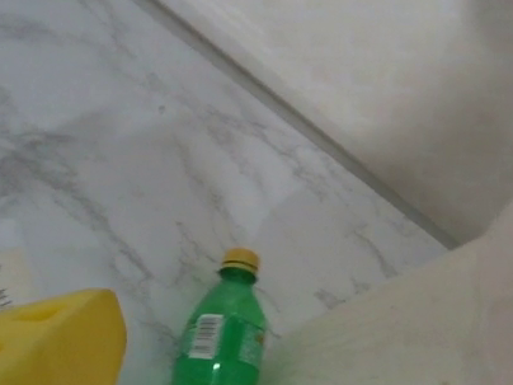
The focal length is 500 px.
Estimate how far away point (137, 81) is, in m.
0.458
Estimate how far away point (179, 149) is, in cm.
45.7
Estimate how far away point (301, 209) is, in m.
0.524
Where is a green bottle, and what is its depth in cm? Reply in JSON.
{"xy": [210, 380], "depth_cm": 33.1}
